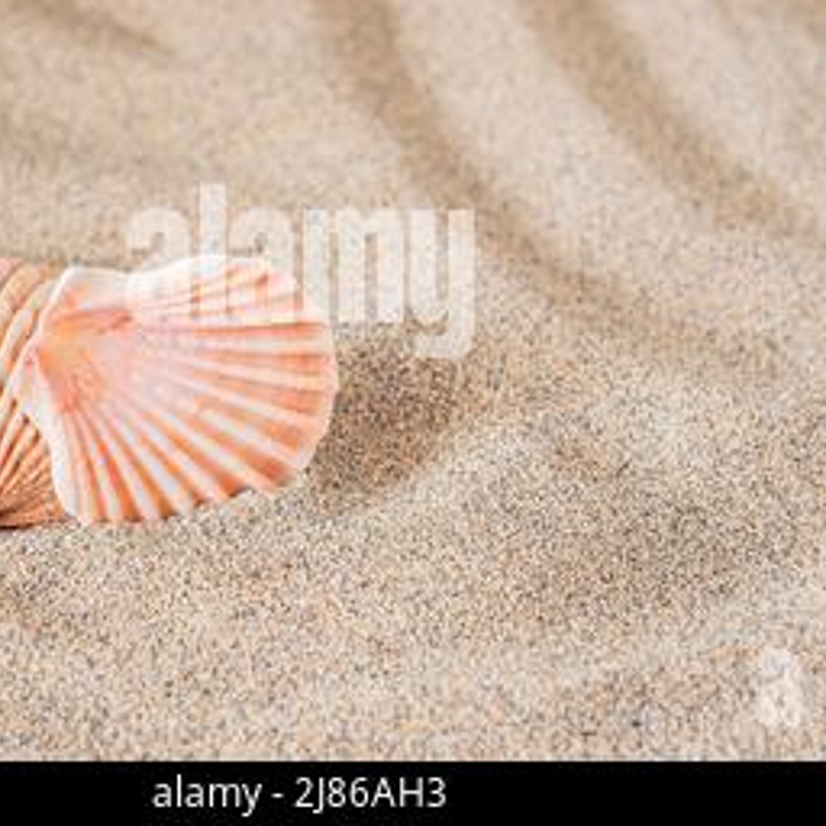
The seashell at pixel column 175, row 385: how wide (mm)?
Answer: About 47 millimetres, judging by the image.
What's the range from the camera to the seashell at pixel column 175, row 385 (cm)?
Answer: It's roughly 39.4 centimetres from the lens.
